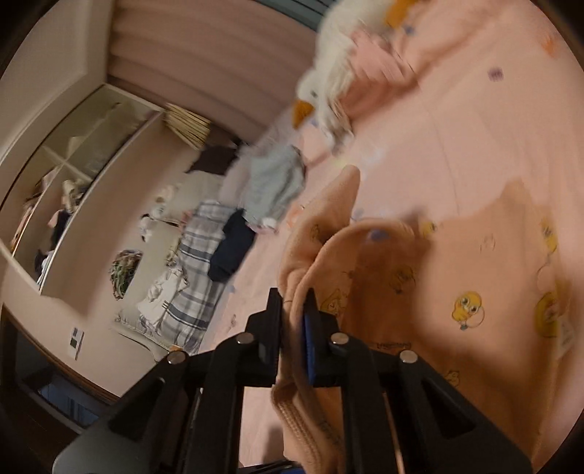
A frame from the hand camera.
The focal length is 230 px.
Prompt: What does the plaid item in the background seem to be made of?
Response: It seems to be made of soft woven fabric.

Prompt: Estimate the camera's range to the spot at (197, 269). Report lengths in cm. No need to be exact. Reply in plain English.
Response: About 91 centimetres from the camera.

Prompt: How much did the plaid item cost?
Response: The photo doesn't show a price, so I can't tell how much it cost.

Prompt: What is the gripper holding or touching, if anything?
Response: The gripper's black fingers are pinching a fold of peach-pink fabric with small yellow cartoon designs.

